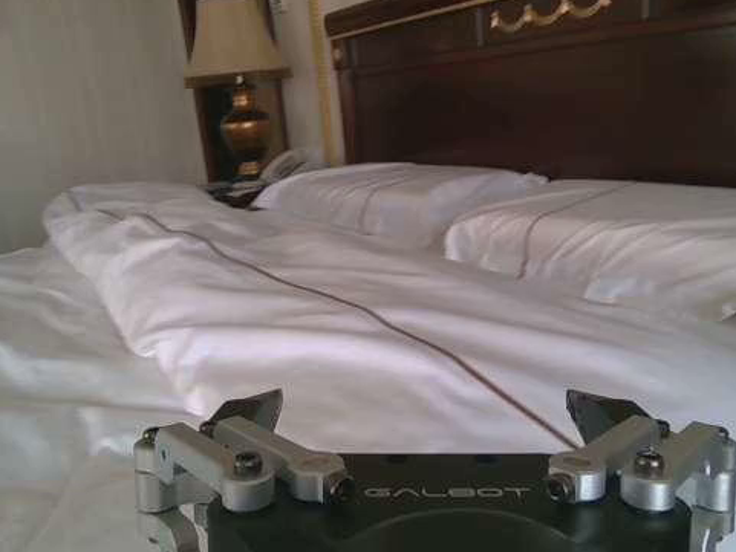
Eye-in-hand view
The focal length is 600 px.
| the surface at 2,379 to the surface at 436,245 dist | 0.82m. |
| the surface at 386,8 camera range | 1.82m. |
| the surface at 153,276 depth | 0.73m. |
